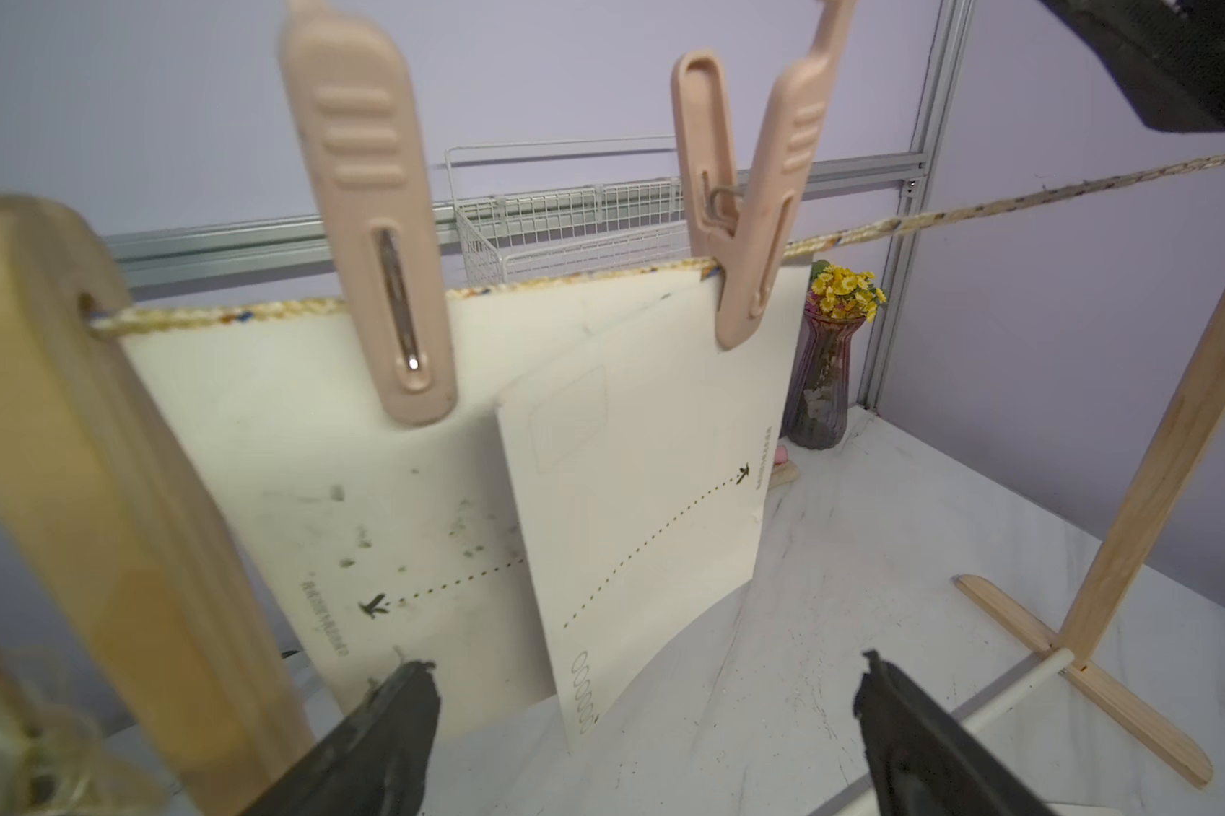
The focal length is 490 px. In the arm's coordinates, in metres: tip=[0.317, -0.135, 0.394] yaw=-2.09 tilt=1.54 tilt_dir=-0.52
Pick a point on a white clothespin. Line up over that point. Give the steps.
White clothespin: at (342, 61)
Going straight down, the gripper lands: below the picture
Gap right in the picture ≈ -0.035 m
Gap up in the picture ≈ 0.007 m
Picture right, in the arm's axes = (cos(yaw), sin(yaw)) = (cos(-2.09), sin(-2.09)) = (-0.496, -0.868)
Picture up, in the arm's axes = (-sin(yaw), cos(yaw)) = (0.868, -0.496)
Move = gap right × picture right + gap up × picture up = -0.035 × (-0.496, -0.868) + 0.007 × (0.868, -0.496) = (0.023, 0.027) m
Goal = tip + move = (0.317, -0.135) + (0.023, 0.027) = (0.340, -0.108) m
Length of the move = √(0.023² + 0.027²) = 0.035 m
Lined up before the move (within 0.02 m)? 0.035 ≥ 0.02, so no
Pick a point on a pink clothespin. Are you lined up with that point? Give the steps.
Pink clothespin: at (741, 235)
Going straight down, the gripper lands: below the picture
Gap right in the picture ≈ 0.018 m
Gap up in the picture ≈ 0.048 m
Picture right, in the arm's axes = (cos(yaw), sin(yaw)) = (cos(-2.09), sin(-2.09)) = (-0.496, -0.868)
Picture up, in the arm's axes = (-sin(yaw), cos(yaw)) = (0.868, -0.496)
Move = gap right × picture right + gap up × picture up = 0.018 × (-0.496, -0.868) + 0.048 × (0.868, -0.496) = (0.033, -0.039) m
Goal = tip + move = (0.317, -0.135) + (0.033, -0.039) = (0.350, -0.174) m
Length of the move = √(0.033² + (-0.039)²) = 0.051 m
Lined up (within 0.02 m)? 0.051 ≥ 0.02, so no
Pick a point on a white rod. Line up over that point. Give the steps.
White rod: at (862, 809)
Going straight down, the gripper lands: below the picture
Gap right in the picture ≈ 0.162 m
Gap up in the picture ≈ 0.144 m
Picture right, in the arm's axes = (cos(yaw), sin(yaw)) = (cos(-2.09), sin(-2.09)) = (-0.496, -0.868)
Picture up, in the arm's axes = (-sin(yaw), cos(yaw)) = (0.868, -0.496)
Move = gap right × picture right + gap up × picture up = 0.162 × (-0.496, -0.868) + 0.144 × (0.868, -0.496) = (0.045, -0.212) m
Goal = tip + move = (0.317, -0.135) + (0.045, -0.212) = (0.362, -0.347) m
Length of the move = √(0.045² + (-0.212)²) = 0.217 m
Lined up before the move (within 0.02 m)? 0.217 ≥ 0.02, so no
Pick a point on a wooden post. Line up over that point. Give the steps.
Wooden post: at (92, 488)
Going straight down, the gripper lands: below the picture
Gap right in the picture ≈ -0.078 m
Gap up in the picture ≈ -0.004 m
Picture right, in the arm's axes = (cos(yaw), sin(yaw)) = (cos(-2.09), sin(-2.09)) = (-0.496, -0.868)
Picture up, in the arm's axes = (-sin(yaw), cos(yaw)) = (0.868, -0.496)
Move = gap right × picture right + gap up × picture up = -0.078 × (-0.496, -0.868) + (-0.004) × (0.868, -0.496) = (0.035, 0.070) m
Goal = tip + move = (0.317, -0.135) + (0.035, 0.070) = (0.352, -0.065) m
Length of the move = √(0.035² + 0.070²) = 0.078 m
Lined up before the move (within 0.02 m)? 0.078 ≥ 0.02, so no
